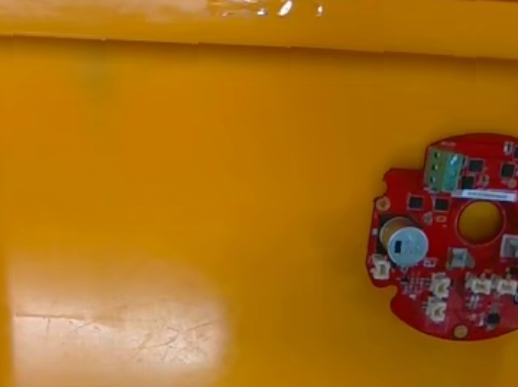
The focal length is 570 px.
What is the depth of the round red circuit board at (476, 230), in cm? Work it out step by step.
True size ≈ 9.0 cm
Edge pixels: (463, 338), (489, 135)
Size in pixels = √((489 - 463)² + (338 - 135)²) = 205 px
Depth = focal length · true size / size in pixels = 570 · 9.0 / 205 = 25.0 cm
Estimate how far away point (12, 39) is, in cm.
21.8
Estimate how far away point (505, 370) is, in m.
0.274
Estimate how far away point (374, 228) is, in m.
0.237
